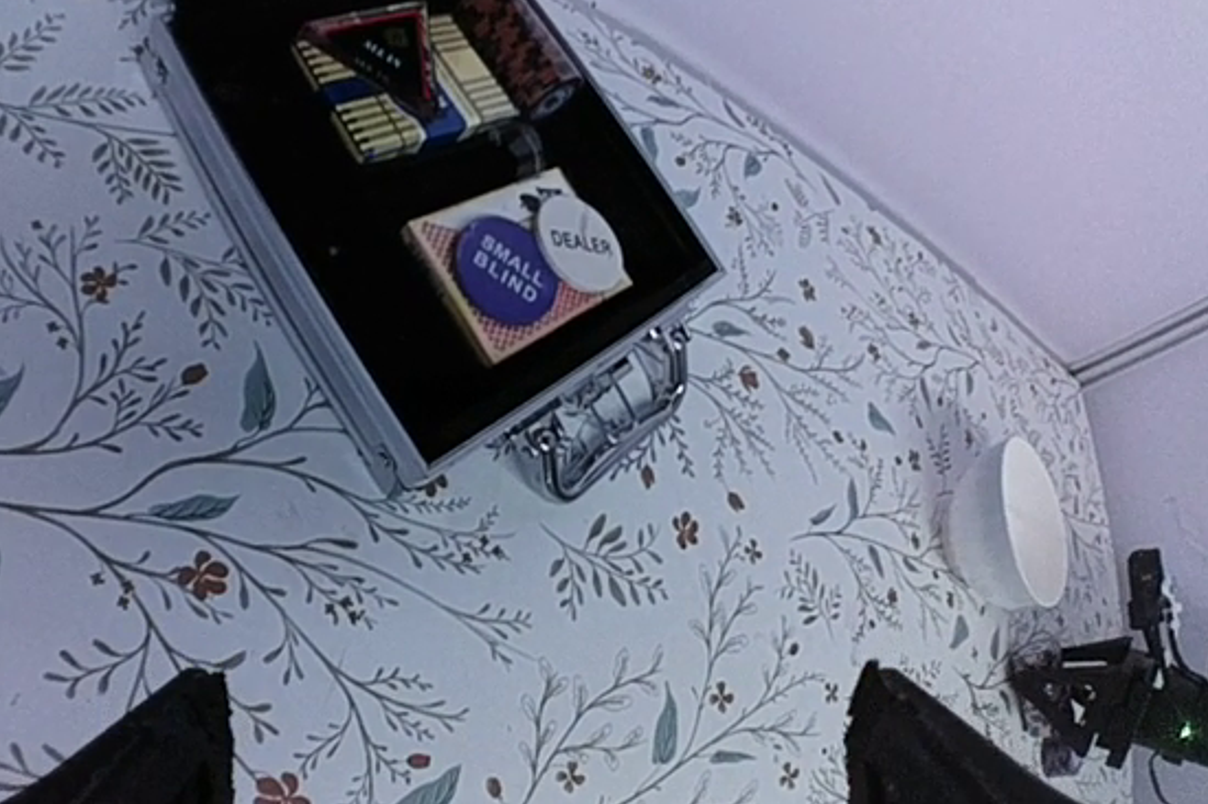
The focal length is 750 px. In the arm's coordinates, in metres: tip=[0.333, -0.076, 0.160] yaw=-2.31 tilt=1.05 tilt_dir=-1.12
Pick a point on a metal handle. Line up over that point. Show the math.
Metal handle: at (611, 418)
Spot straight below the gripper: (272, 701)
Error right in the image ≈ 0.137 m
Error up in the image ≈ 0.127 m
Image right, in the arm's axes = (cos(yaw), sin(yaw)) = (cos(-2.31), sin(-2.31)) = (-0.674, -0.739)
Image up, in the arm's axes = (-sin(yaw), cos(yaw)) = (0.739, -0.674)
Move = error right × image right + error up × image up = 0.137 × (-0.674, -0.739) + 0.127 × (0.739, -0.674) = (0.002, -0.187) m
Target = tip + move = (0.333, -0.076) + (0.002, -0.187) = (0.335, -0.263) m
Length of the move = √(0.002² + (-0.187)²) = 0.187 m
Lined up before moving (within 0.02 m)? 0.187 ≥ 0.02, so no
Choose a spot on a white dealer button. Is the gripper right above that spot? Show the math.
White dealer button: at (580, 240)
Spot straight below the gripper: (272, 701)
Error right in the image ≈ 0.098 m
Error up in the image ≈ 0.189 m
Image right, in the arm's axes = (cos(yaw), sin(yaw)) = (cos(-2.31), sin(-2.31)) = (-0.674, -0.739)
Image up, in the arm's axes = (-sin(yaw), cos(yaw)) = (0.739, -0.674)
Move = error right × image right + error up × image up = 0.098 × (-0.674, -0.739) + 0.189 × (0.739, -0.674) = (0.074, -0.200) m
Target = tip + move = (0.333, -0.076) + (0.074, -0.200) = (0.407, -0.276) m
Length of the move = √(0.074² + (-0.200)²) = 0.213 m
Lined up (within 0.02 m)? 0.213 ≥ 0.02, so no
